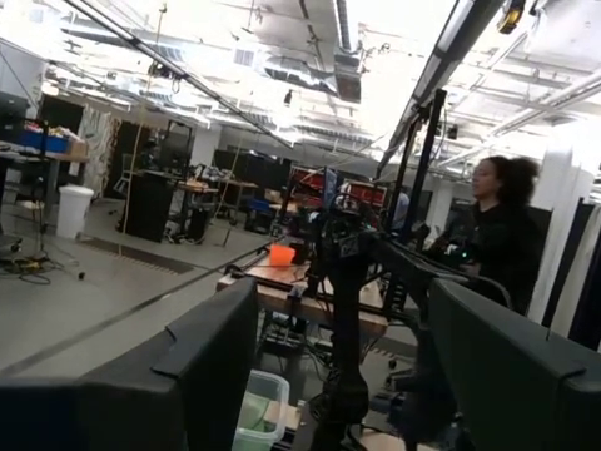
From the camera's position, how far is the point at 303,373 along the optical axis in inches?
108.52

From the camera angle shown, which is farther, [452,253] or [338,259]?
[452,253]

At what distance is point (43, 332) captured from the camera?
9.327ft

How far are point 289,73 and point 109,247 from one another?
3355 millimetres

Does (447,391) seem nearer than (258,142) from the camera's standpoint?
Yes

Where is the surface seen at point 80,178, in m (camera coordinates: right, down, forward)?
(-3.015, -0.644, 5.633)

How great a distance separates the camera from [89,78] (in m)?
5.778

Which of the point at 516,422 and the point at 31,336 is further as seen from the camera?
the point at 31,336

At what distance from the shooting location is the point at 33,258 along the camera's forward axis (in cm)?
401.0

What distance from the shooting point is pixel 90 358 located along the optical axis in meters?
2.631

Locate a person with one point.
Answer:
[497, 238]

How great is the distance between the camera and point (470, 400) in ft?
0.278

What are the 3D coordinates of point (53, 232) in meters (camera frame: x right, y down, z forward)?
(-3.147, 0.089, 5.220)

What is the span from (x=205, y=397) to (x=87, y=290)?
418.9 centimetres

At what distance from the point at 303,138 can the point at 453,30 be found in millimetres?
3886

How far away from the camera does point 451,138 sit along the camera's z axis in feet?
18.374

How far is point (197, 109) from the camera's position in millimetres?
6031

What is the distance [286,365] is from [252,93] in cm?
437.1
